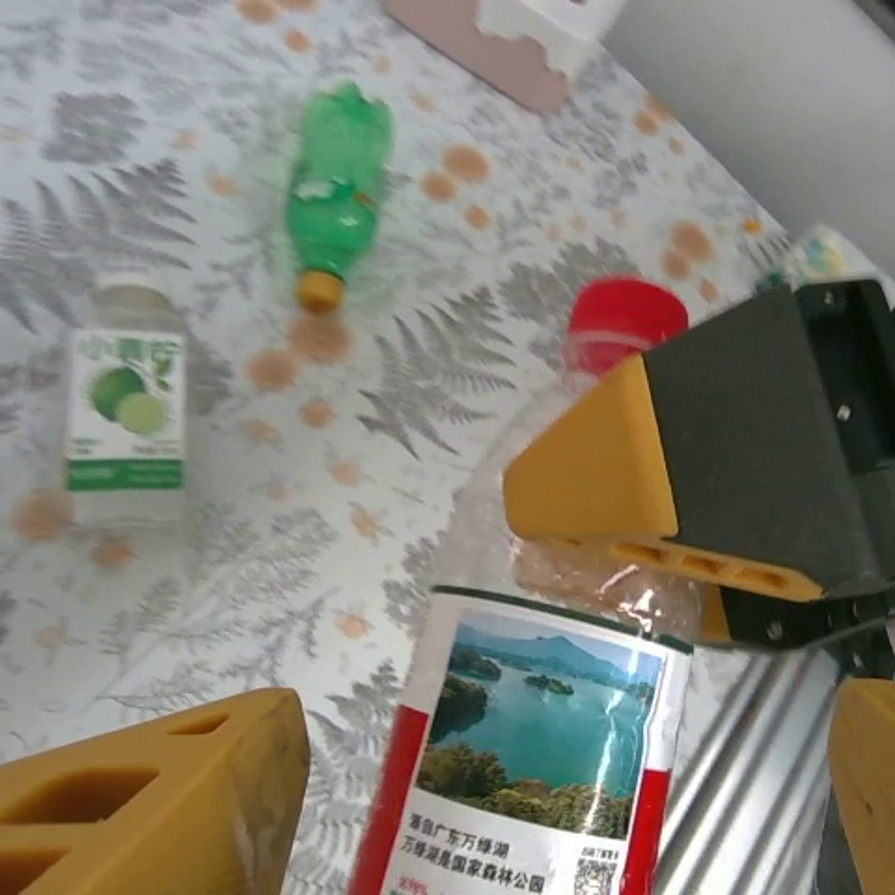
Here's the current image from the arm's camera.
1. Does the TCP fall short of the red-capped bottle at pixel 526,772 after 50 millimetres along its heading? (yes/no)
No
2. How far to the side of the end effector does the red-capped bottle at pixel 526,772 lie, in millimeters? Use a full sentence.
The off-center distance of the red-capped bottle at pixel 526,772 from the gripper centerline is 7 millimetres left.
3. Using the camera on my hand, how far up or down is the red-capped bottle at pixel 526,772 from where I point, in millimeters? Use a full sentence.
In the gripper's own frame, the red-capped bottle at pixel 526,772's up/down displacement from the approach line is 42 millimetres down.
